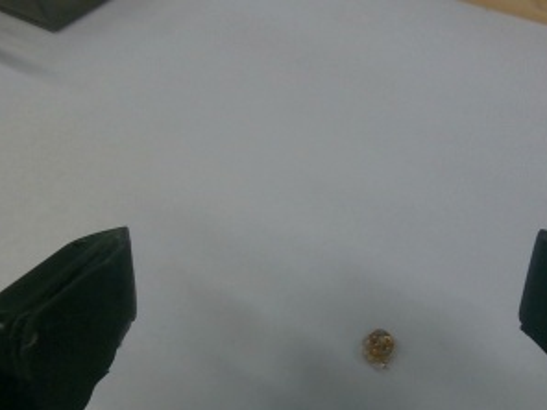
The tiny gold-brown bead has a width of 0.5 inches.
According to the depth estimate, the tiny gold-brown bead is 6.5 inches from the camera.
